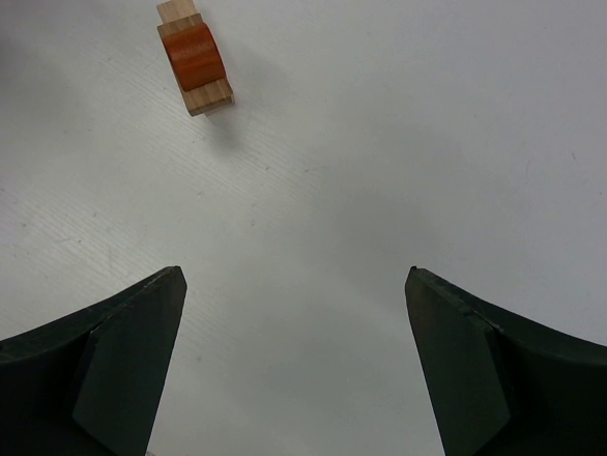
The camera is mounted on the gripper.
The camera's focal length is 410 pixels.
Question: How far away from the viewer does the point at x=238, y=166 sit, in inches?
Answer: 14.3 in

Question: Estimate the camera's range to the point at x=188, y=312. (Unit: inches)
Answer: 14.2 in

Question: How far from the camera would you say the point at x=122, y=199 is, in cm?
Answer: 35.2 cm

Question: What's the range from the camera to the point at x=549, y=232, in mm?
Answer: 398 mm

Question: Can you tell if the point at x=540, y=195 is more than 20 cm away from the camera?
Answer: yes

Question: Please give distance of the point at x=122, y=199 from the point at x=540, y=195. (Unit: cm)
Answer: 39.0 cm

